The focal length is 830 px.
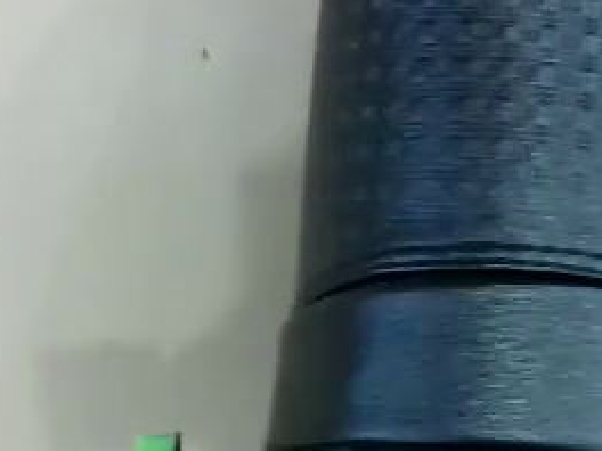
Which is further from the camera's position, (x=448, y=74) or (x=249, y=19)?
(x=249, y=19)

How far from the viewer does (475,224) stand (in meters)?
0.096

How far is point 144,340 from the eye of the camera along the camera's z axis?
187mm

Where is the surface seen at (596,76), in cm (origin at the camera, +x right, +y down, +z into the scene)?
(3.8, -1.9, 9.9)

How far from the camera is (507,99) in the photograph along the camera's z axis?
0.100m

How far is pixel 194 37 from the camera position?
0.169m

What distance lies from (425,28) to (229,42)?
0.073 meters

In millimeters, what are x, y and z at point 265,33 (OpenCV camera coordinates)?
(-7, -40, 170)

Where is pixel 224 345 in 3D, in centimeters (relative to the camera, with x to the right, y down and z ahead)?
(-1.7, 2.8, 18.9)

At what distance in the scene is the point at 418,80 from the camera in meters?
0.103

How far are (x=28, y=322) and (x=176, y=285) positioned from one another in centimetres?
3.6

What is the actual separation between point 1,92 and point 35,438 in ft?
0.279

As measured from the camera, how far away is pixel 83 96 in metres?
0.170

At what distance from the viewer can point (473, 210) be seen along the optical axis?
0.097m

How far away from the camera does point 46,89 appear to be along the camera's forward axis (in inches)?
6.65

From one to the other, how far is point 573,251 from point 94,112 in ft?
0.366

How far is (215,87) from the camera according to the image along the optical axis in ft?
0.565

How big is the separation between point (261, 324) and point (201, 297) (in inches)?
0.59

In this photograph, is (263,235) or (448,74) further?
(263,235)
